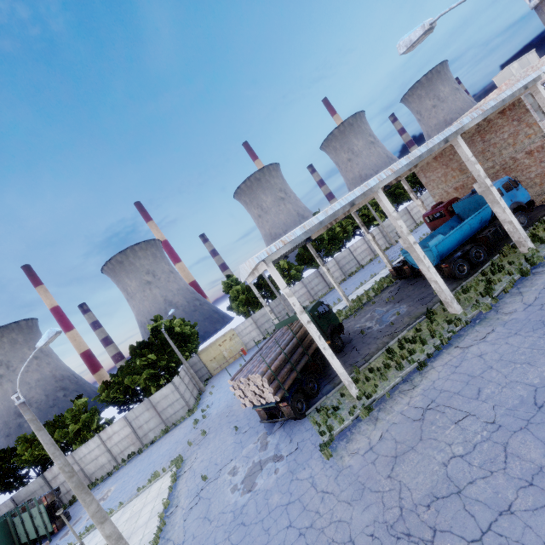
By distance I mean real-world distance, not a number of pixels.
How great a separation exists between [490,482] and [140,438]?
30.1m

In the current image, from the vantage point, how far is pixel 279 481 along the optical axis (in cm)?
1124

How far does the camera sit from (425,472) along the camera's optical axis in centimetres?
793

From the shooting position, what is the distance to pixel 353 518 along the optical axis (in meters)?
8.01

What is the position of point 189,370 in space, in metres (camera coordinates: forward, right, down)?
(32.44, -9.88, 11.71)

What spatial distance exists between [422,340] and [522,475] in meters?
7.41

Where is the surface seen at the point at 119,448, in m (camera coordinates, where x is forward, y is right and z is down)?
(26.97, -15.13, 17.40)

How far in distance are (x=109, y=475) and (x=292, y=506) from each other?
2478cm

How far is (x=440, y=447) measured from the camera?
832 cm

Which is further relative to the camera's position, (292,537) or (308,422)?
(308,422)

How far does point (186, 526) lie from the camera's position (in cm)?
1228

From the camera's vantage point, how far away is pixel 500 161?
21.2 metres

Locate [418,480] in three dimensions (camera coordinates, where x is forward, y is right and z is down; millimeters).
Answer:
(7836, 4200, 5987)

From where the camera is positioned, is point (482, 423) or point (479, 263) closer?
point (482, 423)

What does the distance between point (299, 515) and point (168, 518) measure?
8.74 meters

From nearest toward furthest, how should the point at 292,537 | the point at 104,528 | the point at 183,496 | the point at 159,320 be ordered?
the point at 292,537
the point at 104,528
the point at 183,496
the point at 159,320

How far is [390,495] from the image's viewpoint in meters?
7.96

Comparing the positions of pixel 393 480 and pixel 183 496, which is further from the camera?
pixel 183 496

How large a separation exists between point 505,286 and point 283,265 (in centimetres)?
2996

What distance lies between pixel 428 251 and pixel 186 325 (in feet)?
147

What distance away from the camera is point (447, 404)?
31.3 ft

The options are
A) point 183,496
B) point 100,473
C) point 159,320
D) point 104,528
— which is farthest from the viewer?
point 159,320

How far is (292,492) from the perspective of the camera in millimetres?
10297
